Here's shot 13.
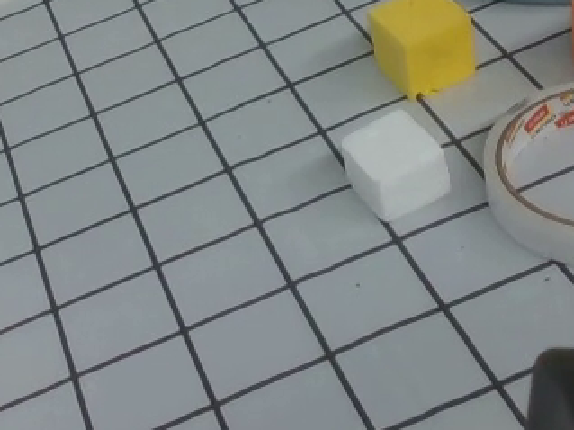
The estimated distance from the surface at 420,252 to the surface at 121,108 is 7.4 inches.
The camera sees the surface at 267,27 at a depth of 22.8 inches.
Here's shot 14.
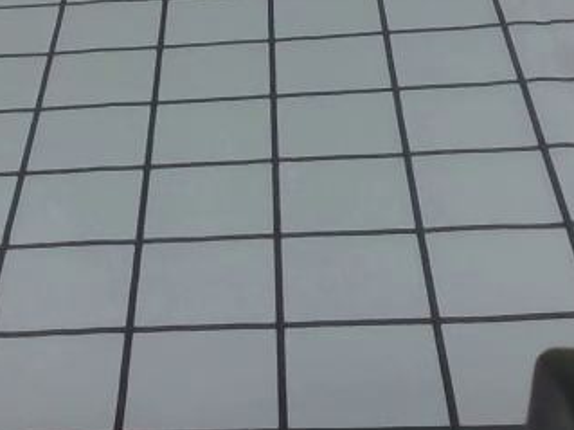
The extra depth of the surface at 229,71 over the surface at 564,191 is 2.5 inches.
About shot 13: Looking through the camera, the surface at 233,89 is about 21.7 inches away.
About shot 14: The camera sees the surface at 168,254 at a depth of 14.6 inches.
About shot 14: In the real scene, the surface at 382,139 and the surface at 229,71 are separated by 3.0 inches, point to point.
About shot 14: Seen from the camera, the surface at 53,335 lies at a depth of 13.6 inches.
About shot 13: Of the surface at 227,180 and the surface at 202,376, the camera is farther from the surface at 227,180.
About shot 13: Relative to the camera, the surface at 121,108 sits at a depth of 21.9 inches.
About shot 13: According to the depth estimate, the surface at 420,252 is 17.8 inches from the camera.
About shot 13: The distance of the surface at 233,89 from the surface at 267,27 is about 2.0 inches.
